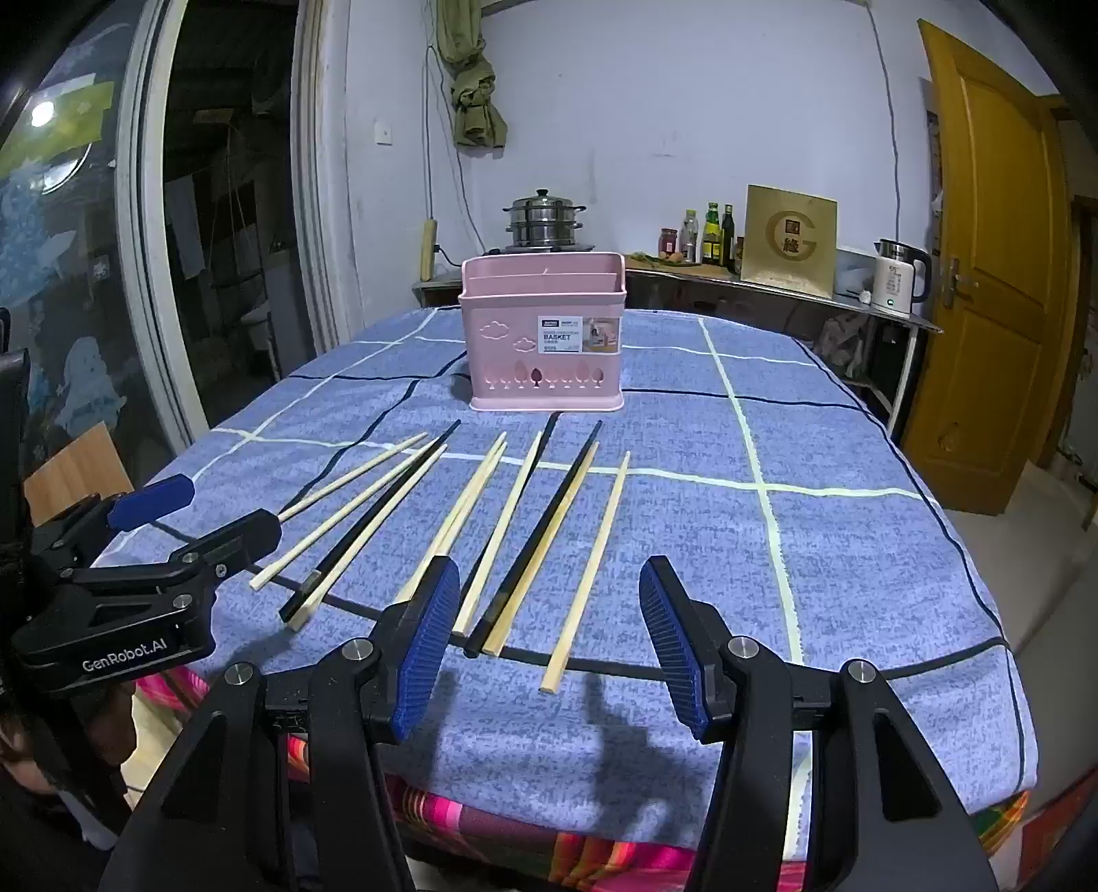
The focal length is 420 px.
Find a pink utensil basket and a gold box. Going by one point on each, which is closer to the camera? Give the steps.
Pink utensil basket: pixel (539, 317), depth ≈ 34.8 cm
Gold box: pixel (790, 230), depth ≈ 93.8 cm
Depths: 34.8 < 93.8
Closer: pink utensil basket
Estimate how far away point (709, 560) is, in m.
0.221
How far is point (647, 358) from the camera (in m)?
0.507
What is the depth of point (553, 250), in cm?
128.1
